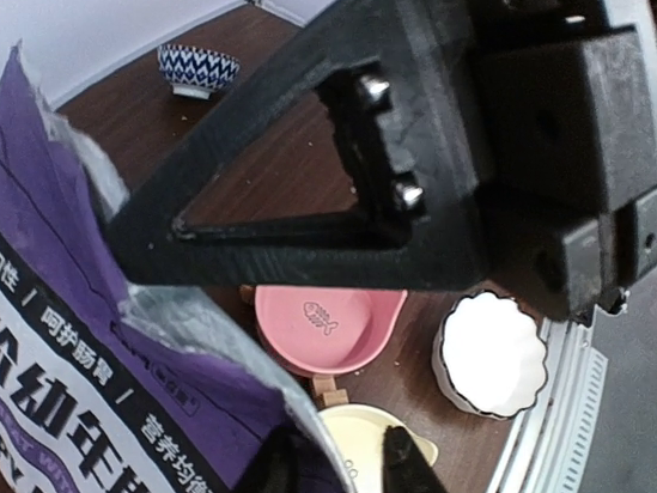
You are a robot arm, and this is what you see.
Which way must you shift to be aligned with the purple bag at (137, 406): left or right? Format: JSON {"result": "left"}
